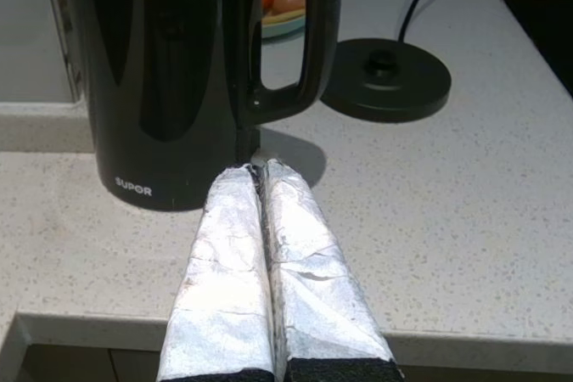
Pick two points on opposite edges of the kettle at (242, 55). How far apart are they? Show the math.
Physical size ≈ 17.2 cm
Opposite edges: (78, 55), (333, 55)
Size in pixels = 333 − 78 = 255 px
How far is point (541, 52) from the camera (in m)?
0.60
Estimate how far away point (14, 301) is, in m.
0.39
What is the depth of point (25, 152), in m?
0.50
